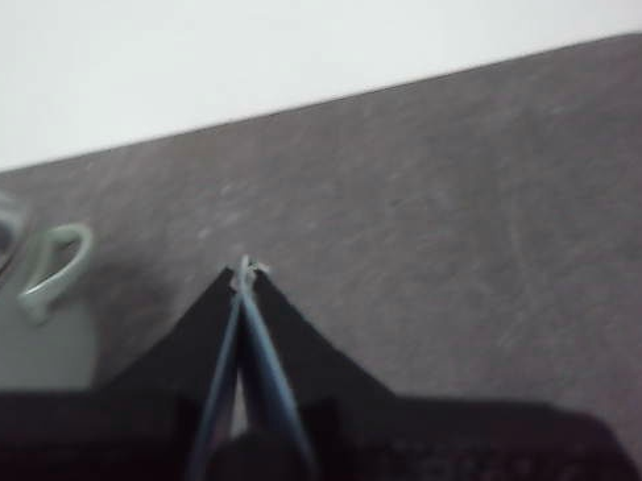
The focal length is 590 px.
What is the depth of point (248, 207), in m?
0.604
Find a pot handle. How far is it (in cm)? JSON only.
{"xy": [45, 286], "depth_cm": 35.0}
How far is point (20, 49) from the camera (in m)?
0.778
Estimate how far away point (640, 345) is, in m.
0.349
